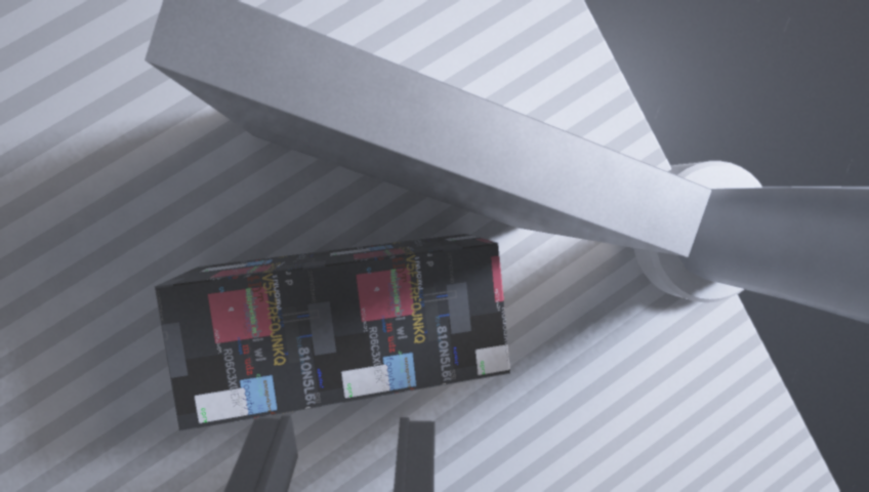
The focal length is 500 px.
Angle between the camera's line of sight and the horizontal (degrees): 78
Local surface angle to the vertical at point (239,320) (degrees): 90
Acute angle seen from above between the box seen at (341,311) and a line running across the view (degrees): 6
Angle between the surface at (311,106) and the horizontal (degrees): 0
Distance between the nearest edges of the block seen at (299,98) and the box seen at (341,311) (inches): 0.5
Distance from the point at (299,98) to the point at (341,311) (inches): 4.6
